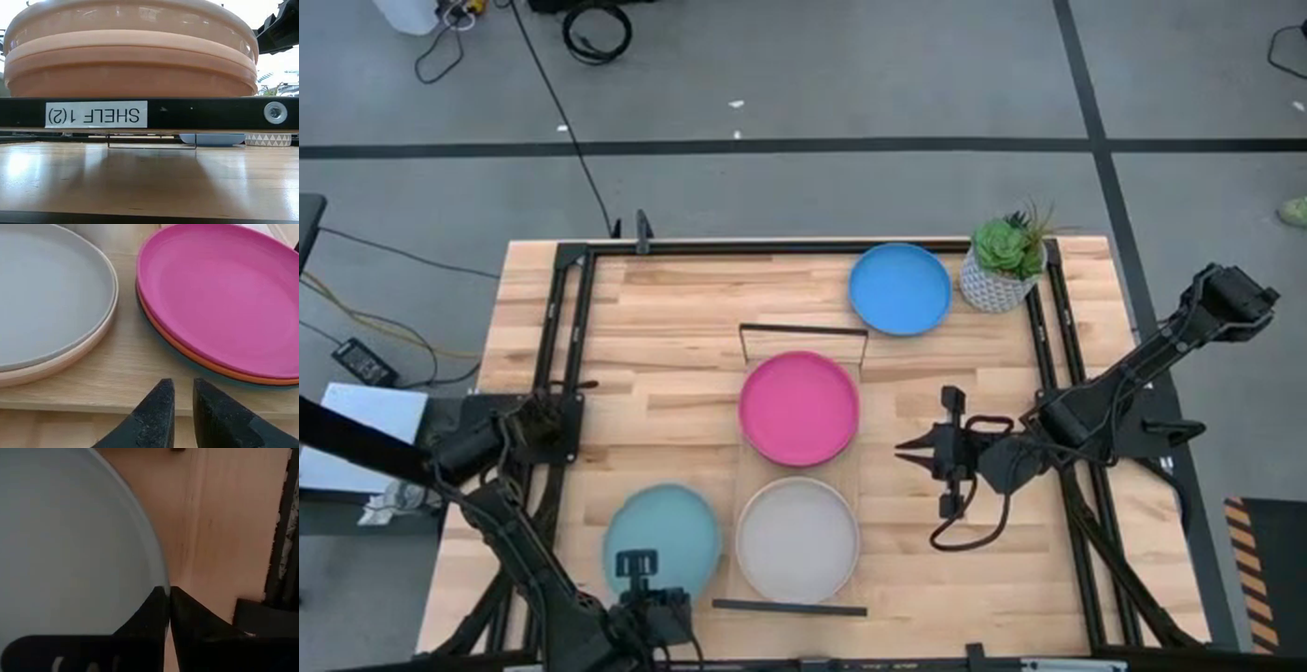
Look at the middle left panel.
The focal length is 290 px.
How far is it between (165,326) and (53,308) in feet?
0.34

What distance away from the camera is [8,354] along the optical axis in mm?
216

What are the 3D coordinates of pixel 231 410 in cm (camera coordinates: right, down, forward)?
(2.2, 2.0, 7.8)

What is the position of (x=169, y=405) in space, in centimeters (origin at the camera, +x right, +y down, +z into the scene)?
(0.6, 2.0, 8.2)

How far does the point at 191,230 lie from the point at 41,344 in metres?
0.19

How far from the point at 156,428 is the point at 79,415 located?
0.20 meters

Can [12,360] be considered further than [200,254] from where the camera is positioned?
No

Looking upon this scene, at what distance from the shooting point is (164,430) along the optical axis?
67 mm

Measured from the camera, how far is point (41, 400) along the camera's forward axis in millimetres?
212

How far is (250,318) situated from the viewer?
0.27 m

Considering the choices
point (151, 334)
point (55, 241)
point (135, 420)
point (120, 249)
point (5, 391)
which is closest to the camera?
point (135, 420)

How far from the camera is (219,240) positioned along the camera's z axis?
0.32 meters

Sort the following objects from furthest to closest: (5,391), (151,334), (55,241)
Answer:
(55,241) > (151,334) > (5,391)

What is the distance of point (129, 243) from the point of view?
436 millimetres

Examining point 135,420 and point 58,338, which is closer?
point 135,420

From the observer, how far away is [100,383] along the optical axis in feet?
0.74

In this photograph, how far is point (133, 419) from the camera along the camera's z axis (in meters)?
0.07

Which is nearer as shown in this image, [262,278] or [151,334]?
[151,334]

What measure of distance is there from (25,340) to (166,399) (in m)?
0.17

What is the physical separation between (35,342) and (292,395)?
0.21 meters

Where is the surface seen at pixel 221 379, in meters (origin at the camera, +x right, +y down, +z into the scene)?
(0.060, 0.036, 0.241)

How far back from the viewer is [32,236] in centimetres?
30.1

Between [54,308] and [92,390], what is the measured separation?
0.08m
